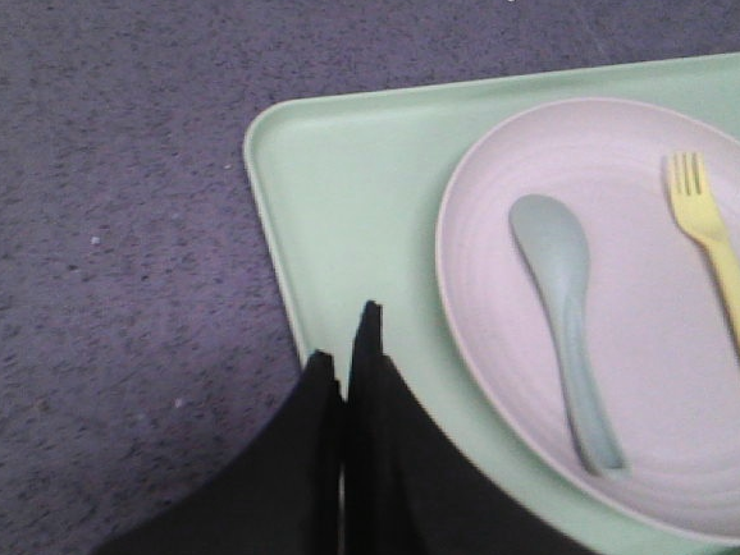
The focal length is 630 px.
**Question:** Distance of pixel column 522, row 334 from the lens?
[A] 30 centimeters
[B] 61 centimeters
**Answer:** A

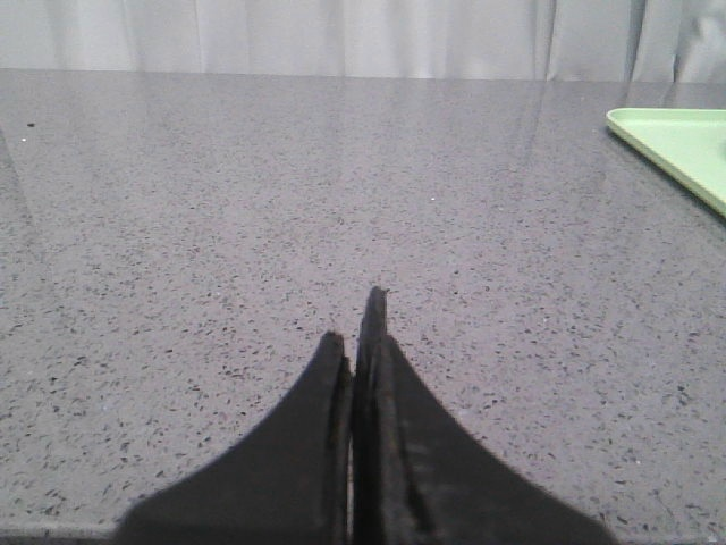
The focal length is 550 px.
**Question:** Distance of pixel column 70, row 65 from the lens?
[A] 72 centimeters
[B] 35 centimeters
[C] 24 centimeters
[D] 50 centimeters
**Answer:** A

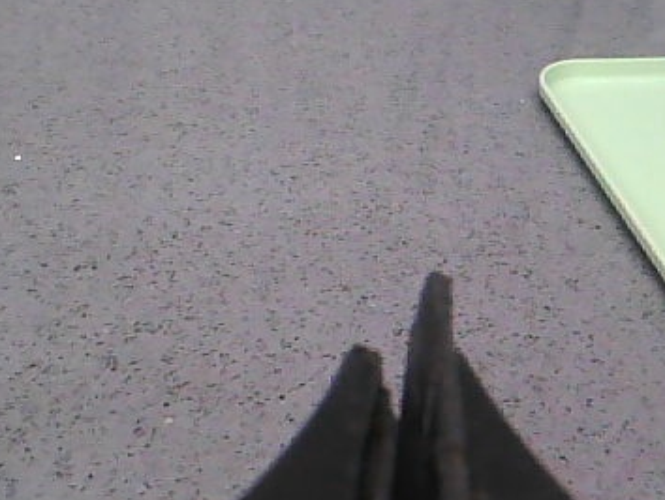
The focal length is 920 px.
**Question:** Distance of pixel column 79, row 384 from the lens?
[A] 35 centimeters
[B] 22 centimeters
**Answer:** A

